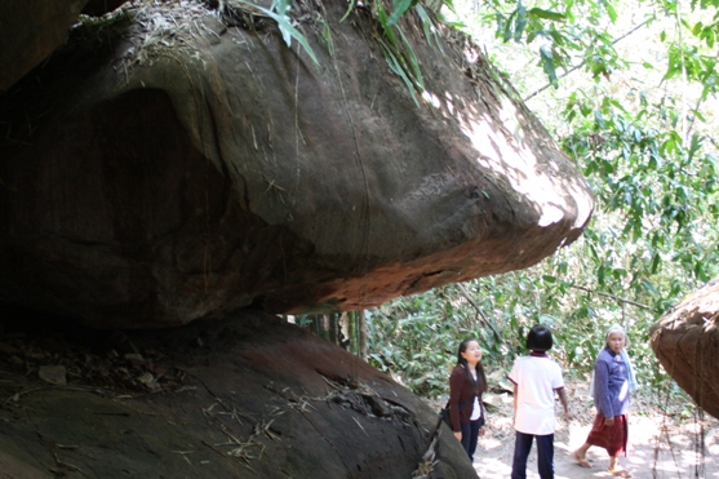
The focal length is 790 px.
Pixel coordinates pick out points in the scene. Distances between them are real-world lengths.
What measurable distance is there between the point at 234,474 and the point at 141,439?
395mm

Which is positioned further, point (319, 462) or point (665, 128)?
point (665, 128)

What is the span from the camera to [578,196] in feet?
16.6

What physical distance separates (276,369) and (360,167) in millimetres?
1192

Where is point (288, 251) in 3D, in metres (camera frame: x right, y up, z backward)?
(-0.32, -0.05, -3.56)

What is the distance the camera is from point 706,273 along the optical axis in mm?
7321

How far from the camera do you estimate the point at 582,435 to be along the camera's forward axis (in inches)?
363

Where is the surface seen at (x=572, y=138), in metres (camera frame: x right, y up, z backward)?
(2.04, 0.96, -7.54)

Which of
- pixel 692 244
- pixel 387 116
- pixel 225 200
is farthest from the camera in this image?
pixel 692 244

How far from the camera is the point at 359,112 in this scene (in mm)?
3814

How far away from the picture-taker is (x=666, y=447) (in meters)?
8.26

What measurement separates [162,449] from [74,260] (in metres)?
0.81

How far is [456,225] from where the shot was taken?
399 centimetres

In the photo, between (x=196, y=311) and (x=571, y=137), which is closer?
(x=196, y=311)

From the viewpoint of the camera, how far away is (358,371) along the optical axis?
472cm

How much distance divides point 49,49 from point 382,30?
188 centimetres

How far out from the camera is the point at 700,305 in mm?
5055

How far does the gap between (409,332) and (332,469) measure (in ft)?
17.1

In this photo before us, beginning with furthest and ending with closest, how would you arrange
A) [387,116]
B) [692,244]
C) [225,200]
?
[692,244] > [387,116] > [225,200]

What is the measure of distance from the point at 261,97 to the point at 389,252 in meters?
1.02

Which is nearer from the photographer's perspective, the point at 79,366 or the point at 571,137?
the point at 79,366

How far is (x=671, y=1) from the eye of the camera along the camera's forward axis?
228 inches

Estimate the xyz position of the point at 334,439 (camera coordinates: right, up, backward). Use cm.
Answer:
(-12, -96, -379)
